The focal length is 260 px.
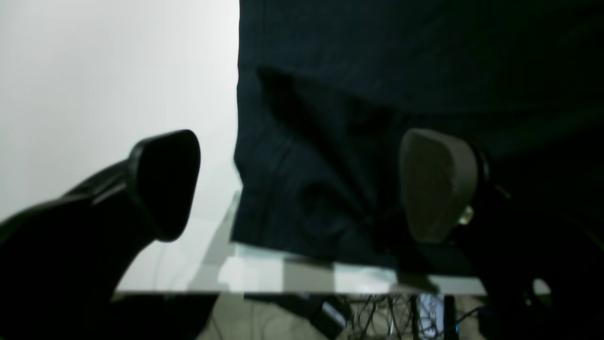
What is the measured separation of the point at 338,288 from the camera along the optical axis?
171 mm

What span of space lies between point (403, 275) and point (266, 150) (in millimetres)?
125

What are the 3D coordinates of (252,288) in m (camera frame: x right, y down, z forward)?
(-0.039, 0.082, 0.182)

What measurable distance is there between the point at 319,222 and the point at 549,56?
0.186m

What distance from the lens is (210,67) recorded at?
205mm

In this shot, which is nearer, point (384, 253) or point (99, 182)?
point (99, 182)

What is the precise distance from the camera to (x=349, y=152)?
6.81 inches

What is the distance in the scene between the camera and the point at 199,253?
192 mm

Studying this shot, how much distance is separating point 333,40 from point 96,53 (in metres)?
0.214

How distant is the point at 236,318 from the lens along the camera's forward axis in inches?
37.76

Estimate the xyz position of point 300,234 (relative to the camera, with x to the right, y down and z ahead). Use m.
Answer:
(-0.004, 0.043, 0.176)

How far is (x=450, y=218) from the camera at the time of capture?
0.066 m

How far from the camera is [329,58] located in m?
0.192

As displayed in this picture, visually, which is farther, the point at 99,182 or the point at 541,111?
the point at 541,111

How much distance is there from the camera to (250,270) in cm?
18.3

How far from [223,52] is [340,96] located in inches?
4.08

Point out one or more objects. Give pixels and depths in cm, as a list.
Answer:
- T-shirt [378, 71]: 18.5 cm
- bare white table [94, 71]: 22.7 cm

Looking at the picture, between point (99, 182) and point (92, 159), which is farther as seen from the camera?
point (92, 159)
